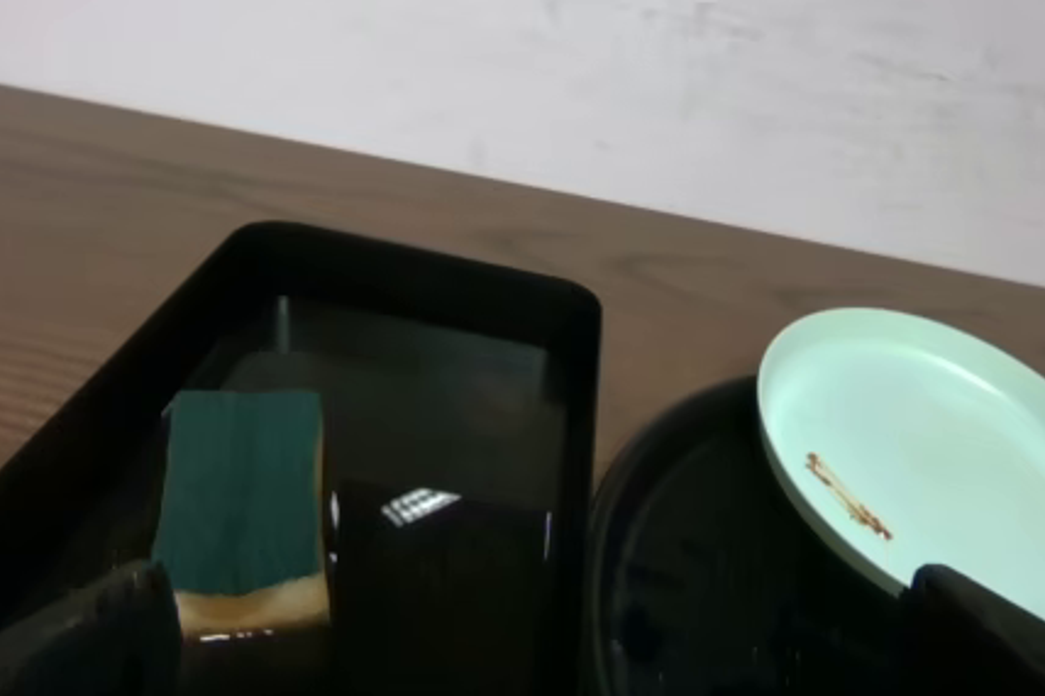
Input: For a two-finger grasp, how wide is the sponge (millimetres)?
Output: About 48mm.
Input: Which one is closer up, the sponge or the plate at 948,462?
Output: The sponge.
